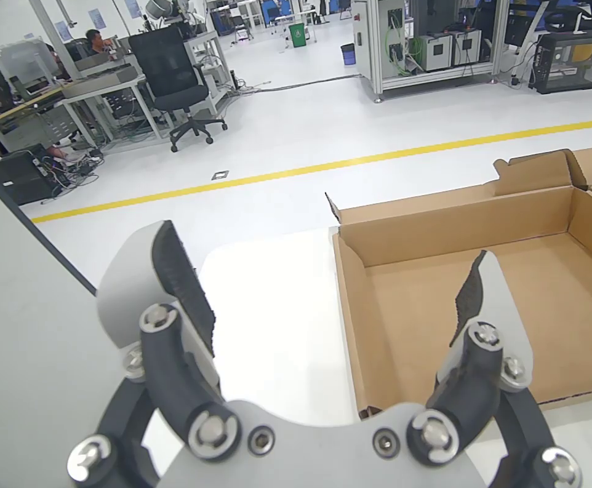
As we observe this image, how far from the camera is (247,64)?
4.905 metres

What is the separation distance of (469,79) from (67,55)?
14.427 ft

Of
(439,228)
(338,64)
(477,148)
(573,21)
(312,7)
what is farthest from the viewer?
(312,7)

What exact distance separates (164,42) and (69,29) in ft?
6.908

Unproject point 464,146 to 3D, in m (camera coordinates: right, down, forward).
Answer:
(1.167, -0.678, 1.907)

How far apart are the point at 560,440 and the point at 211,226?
1.843m

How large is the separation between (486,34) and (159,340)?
375.2cm

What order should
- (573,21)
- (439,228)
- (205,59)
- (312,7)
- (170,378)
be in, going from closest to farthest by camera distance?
1. (170,378)
2. (439,228)
3. (573,21)
4. (205,59)
5. (312,7)

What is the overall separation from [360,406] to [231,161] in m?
2.515

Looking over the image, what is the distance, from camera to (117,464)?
6.8cm

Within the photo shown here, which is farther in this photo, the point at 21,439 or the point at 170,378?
the point at 21,439

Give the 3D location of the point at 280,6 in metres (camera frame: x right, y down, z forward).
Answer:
(-0.346, -4.926, 5.858)

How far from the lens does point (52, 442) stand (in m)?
0.449

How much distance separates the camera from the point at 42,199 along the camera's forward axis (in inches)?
112.84

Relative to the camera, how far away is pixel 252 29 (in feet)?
19.518

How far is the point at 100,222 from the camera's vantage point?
2.220 metres

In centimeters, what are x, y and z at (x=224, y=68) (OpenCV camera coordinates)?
(-96.0, -236.3, 392.2)

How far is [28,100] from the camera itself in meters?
2.960

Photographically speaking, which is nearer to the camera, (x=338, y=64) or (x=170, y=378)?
(x=170, y=378)

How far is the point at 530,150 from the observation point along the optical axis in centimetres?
171.1

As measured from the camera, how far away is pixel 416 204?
0.573 meters

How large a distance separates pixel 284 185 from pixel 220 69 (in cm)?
278.0
